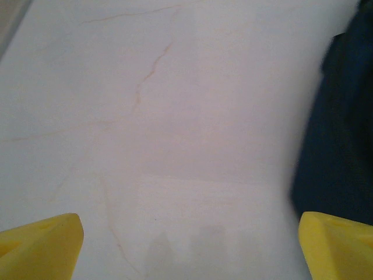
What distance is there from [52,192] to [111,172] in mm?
56

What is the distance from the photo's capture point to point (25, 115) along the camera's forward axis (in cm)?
24.2

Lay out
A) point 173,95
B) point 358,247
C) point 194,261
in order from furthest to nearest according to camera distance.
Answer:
1. point 173,95
2. point 194,261
3. point 358,247

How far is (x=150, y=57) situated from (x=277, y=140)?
0.164 m

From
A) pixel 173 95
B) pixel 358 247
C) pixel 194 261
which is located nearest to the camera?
pixel 358 247

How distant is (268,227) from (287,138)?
0.263 feet

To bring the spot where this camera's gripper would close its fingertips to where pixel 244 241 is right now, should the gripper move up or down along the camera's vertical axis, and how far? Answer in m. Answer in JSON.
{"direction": "down", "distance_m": 0.044}

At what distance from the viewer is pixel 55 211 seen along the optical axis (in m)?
0.198

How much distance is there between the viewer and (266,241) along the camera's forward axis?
0.572 feet

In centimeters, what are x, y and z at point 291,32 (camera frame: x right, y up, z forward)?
(11.7, 12.1, 25.6)

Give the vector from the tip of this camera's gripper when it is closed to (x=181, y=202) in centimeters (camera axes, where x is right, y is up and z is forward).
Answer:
(-0.6, -1.8, 9.9)

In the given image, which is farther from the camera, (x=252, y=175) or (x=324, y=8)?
(x=324, y=8)

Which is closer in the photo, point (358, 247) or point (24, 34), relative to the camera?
point (358, 247)

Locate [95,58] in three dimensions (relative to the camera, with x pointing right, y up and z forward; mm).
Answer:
(-106, 94, 265)

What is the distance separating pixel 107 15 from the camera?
0.293m

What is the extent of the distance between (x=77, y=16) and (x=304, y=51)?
0.282m

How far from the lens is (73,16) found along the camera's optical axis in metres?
0.298

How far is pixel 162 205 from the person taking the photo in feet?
0.632

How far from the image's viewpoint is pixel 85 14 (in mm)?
297

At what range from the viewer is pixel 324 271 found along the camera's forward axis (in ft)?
0.257

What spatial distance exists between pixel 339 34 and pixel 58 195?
12.90 inches

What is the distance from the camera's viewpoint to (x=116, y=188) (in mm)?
202

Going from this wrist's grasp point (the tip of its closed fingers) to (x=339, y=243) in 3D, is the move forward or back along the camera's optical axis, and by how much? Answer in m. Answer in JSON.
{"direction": "back", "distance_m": 0.023}

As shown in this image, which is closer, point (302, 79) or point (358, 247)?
point (358, 247)

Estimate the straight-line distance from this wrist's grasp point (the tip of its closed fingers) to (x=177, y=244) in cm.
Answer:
9.8

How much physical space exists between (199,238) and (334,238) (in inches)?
4.82

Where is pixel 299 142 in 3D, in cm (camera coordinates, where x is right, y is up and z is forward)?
(10.1, -0.3, 20.4)
